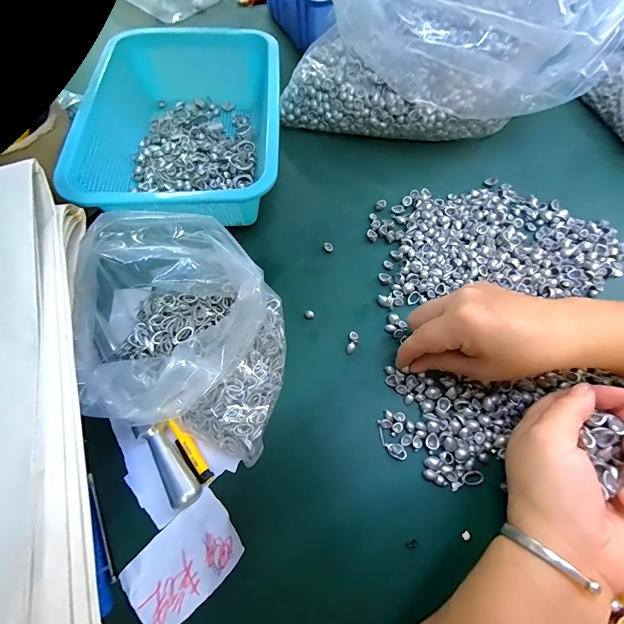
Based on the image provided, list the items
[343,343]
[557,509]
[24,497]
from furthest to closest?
1. [343,343]
2. [557,509]
3. [24,497]

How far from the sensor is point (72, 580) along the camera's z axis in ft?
0.482

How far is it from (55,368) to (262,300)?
0.157 metres

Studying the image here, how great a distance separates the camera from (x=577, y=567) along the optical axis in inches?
6.55

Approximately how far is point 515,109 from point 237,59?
33.2 centimetres

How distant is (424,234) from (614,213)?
216mm

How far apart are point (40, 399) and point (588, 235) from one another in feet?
1.552

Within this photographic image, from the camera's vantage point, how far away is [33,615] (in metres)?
0.139

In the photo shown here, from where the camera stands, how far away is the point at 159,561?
0.757ft

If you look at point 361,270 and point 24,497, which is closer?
point 24,497

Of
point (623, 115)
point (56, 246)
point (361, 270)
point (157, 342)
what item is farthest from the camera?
point (623, 115)

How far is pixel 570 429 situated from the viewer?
19.8 cm

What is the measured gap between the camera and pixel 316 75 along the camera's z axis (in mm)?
390

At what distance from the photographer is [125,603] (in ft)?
0.713

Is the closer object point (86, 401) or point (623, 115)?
point (86, 401)

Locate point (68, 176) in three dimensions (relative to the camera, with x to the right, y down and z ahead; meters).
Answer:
(-0.216, -0.120, 0.294)

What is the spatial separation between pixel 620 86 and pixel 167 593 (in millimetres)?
708

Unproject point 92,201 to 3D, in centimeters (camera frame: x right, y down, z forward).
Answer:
(-18.4, -9.3, 27.8)

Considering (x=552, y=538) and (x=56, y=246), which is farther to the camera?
(x=56, y=246)

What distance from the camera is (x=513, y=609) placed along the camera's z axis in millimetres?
166

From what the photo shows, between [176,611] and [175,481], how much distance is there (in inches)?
3.02

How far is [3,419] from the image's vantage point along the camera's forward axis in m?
0.167

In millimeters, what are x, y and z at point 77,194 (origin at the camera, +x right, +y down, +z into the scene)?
(-200, -100, 283)
